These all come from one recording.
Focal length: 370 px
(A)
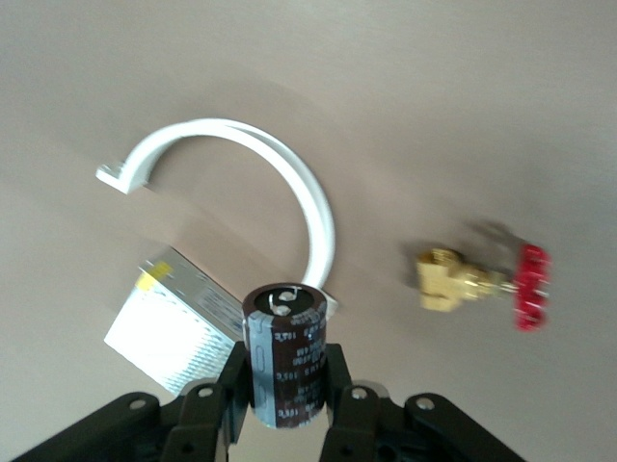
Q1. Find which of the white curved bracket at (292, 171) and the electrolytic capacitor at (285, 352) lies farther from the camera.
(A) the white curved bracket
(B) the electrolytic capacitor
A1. A

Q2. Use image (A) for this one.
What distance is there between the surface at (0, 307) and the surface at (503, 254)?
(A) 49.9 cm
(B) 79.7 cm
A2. A

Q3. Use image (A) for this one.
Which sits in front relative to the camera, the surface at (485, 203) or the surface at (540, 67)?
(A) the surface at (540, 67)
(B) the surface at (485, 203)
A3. A

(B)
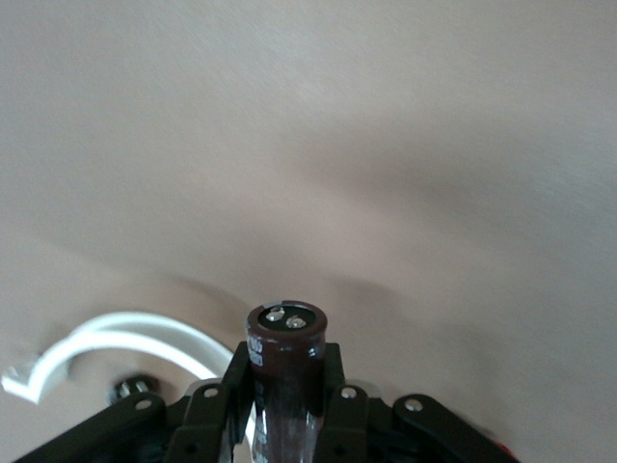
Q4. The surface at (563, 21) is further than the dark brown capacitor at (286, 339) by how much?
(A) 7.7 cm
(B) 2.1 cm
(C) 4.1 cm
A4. B

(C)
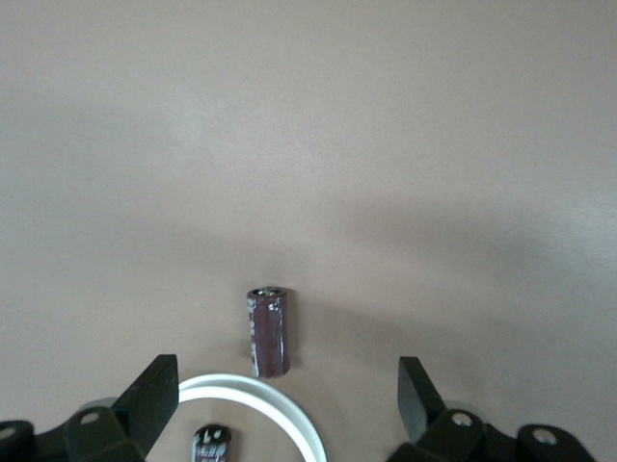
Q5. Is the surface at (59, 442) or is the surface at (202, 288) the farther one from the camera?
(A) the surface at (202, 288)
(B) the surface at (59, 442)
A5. A

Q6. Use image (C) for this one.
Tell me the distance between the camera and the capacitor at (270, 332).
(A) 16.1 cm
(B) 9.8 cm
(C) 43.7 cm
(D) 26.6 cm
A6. D

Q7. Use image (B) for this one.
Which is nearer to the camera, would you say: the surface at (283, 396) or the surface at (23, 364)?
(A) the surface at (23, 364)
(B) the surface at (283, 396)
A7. B

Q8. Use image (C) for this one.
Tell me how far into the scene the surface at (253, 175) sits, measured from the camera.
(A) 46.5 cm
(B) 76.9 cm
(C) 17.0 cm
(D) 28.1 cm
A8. D

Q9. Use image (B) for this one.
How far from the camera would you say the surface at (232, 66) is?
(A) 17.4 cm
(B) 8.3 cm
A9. A

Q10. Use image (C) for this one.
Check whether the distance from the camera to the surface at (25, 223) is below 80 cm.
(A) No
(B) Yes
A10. B

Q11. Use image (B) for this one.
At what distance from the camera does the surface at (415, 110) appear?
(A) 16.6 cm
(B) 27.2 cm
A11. A

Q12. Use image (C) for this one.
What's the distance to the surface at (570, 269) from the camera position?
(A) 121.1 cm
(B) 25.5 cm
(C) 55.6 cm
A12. B

